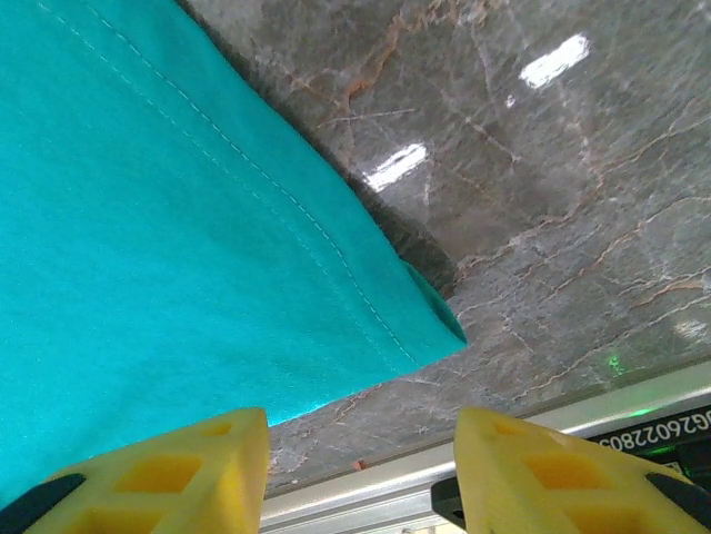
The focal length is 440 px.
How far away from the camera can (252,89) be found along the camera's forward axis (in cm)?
8.6

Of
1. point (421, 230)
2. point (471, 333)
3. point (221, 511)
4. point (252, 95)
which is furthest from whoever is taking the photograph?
point (471, 333)

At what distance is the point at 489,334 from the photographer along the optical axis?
13.1 centimetres

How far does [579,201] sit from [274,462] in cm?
16.4

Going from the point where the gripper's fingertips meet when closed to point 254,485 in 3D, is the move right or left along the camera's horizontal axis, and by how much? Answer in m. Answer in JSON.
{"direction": "left", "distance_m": 0.021}

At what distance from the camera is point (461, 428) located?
0.287ft

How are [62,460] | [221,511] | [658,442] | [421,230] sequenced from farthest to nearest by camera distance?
[62,460], [658,442], [421,230], [221,511]

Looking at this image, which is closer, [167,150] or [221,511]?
[221,511]

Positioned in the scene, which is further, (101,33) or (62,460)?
(62,460)

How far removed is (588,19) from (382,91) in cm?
3.8

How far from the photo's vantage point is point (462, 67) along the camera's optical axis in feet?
0.27

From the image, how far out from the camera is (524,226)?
0.10 meters

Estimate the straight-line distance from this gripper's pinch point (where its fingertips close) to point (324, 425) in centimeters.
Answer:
8.3

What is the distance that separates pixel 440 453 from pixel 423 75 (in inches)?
6.61

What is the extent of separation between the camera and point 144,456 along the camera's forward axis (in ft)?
0.23

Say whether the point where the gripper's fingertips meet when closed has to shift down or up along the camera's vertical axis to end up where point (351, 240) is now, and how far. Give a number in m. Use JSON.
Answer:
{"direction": "up", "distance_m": 0.041}

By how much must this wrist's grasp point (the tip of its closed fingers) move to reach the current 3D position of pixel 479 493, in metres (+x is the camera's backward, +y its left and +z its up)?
(0.017, -0.021, -0.006)

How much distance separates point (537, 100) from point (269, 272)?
0.244ft

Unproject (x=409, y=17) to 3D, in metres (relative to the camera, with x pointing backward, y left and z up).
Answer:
(-0.077, -0.009, 0.044)

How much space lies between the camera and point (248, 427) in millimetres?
79

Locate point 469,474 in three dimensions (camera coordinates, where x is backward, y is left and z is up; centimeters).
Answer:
(-8.3, -2.1, -4.1)

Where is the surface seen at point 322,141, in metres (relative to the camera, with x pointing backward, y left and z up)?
(-0.093, 0.008, 0.026)

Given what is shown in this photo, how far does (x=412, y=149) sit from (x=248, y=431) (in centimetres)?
6.5

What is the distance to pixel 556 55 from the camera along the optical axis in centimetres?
8.0

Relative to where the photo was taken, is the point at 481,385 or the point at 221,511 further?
the point at 481,385

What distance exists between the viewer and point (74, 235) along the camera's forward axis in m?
0.11

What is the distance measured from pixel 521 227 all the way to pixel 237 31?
75 mm
